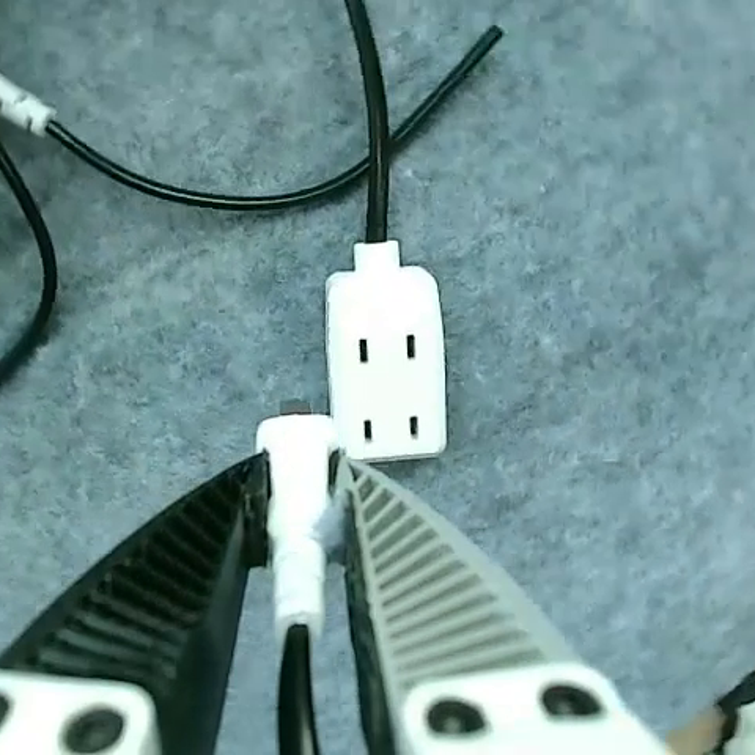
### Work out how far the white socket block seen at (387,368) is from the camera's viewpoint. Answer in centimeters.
18.4 cm

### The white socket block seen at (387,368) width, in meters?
0.030 m

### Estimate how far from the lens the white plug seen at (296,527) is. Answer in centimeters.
12.6 cm

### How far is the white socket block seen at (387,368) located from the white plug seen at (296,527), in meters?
0.068 m

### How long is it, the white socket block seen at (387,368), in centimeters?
5.7 cm

